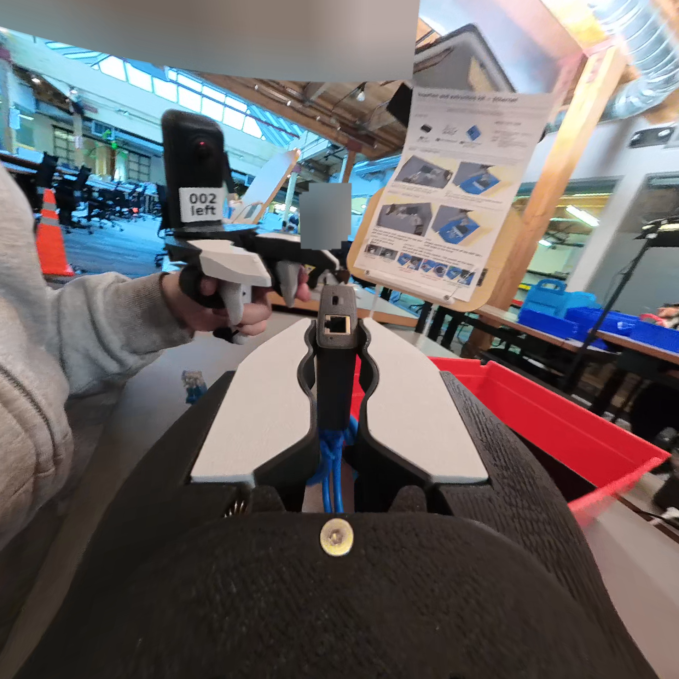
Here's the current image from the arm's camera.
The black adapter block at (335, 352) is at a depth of 0.122 m.
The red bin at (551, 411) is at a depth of 0.381 m.
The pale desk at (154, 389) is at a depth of 0.333 m.
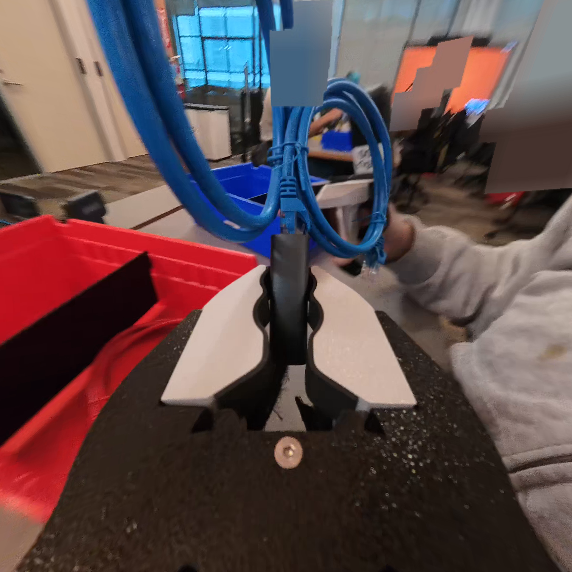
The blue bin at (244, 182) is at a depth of 0.610 m.
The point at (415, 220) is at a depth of 0.316 m.
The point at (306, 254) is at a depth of 0.109 m.
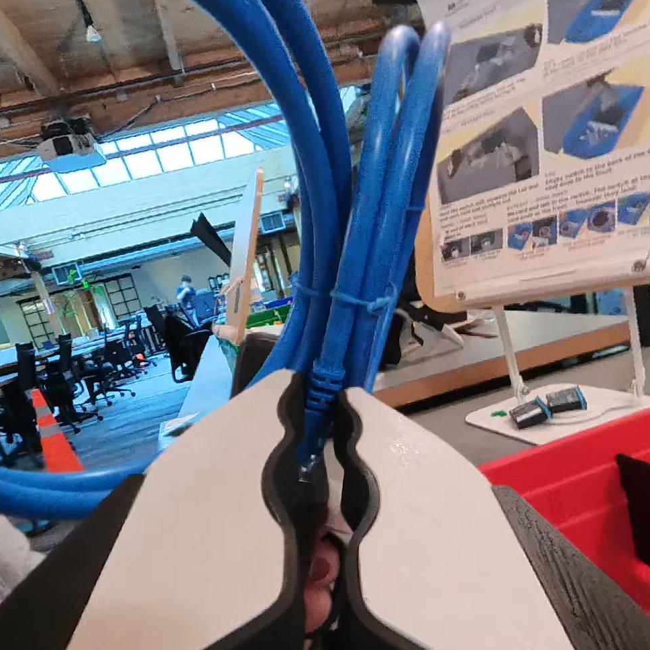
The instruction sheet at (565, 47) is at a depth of 0.637 m.
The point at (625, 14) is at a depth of 0.599 m.
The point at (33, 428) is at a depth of 4.395 m.
